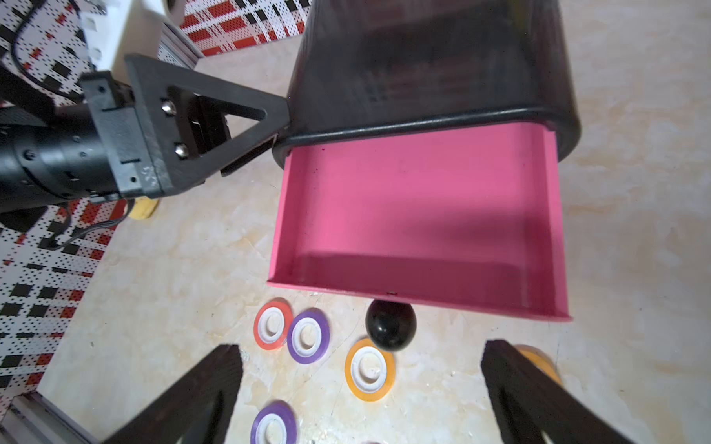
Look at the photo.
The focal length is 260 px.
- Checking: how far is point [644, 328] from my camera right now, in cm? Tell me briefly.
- That's 22.3 centimeters.
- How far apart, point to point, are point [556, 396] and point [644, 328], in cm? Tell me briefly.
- I'd say 24.8 centimeters.
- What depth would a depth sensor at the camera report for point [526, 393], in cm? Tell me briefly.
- I'd estimate 8.0 centimeters.
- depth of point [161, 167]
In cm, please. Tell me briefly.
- Depth: 14.5 centimeters.
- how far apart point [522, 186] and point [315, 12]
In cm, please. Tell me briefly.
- About 21.2 centimeters.
